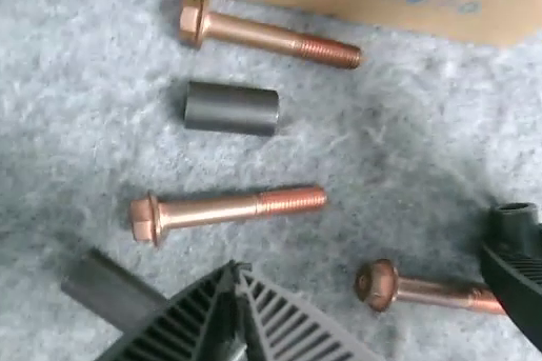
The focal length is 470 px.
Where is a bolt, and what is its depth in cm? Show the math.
Pixel: (226, 209)
Endpoints: (131, 224), (308, 185)
Size in pixels = sqrt((308 - 131)**2 + (224 - 185)**2) = 181 px
True size ~ 6.8 cm
Depth = focal length * true size / size in pixels = 470 * 6.8 / 181 = 17.7 cm
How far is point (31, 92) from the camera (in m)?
0.170
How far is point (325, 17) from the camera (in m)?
0.193
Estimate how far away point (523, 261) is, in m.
0.172
